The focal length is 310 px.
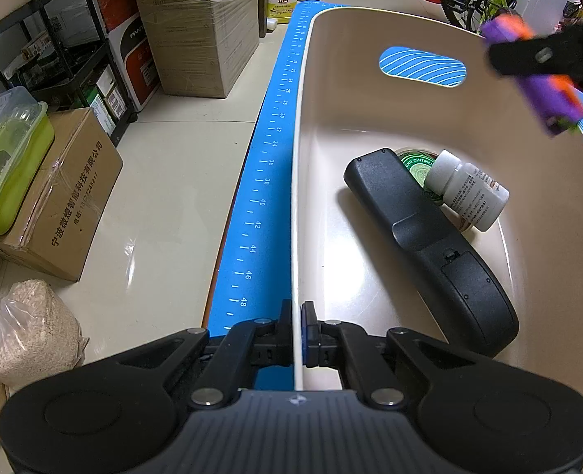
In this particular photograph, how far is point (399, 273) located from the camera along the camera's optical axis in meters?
0.205

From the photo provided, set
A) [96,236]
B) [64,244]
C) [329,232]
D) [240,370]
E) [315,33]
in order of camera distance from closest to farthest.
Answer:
1. [240,370]
2. [315,33]
3. [329,232]
4. [64,244]
5. [96,236]

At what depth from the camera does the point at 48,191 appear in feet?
1.713

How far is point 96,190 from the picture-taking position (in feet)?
2.312

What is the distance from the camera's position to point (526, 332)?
18.1 cm

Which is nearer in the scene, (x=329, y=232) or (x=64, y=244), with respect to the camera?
(x=329, y=232)

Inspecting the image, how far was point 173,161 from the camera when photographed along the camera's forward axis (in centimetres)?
82.6

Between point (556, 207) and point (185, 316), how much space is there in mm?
679

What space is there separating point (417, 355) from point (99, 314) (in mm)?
776

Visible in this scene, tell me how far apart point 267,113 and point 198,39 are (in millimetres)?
693

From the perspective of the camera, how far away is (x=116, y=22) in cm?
61.3

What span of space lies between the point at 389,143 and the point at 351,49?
9.7cm

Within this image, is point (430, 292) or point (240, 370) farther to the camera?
point (430, 292)

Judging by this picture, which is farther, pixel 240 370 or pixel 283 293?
pixel 283 293

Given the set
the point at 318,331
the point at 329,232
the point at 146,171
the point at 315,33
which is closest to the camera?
the point at 318,331

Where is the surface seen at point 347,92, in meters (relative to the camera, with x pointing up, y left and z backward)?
(0.125, -0.048, -0.241)

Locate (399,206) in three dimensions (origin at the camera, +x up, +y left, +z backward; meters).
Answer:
(0.021, -0.073, -0.198)

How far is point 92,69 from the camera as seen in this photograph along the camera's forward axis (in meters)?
0.622

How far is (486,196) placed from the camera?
18.3 centimetres

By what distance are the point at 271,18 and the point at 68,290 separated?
1.310 metres

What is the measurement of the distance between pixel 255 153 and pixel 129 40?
84.4 centimetres

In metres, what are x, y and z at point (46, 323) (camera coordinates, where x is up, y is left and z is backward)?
(-0.189, 0.539, -0.492)

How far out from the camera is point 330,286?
0.204 metres
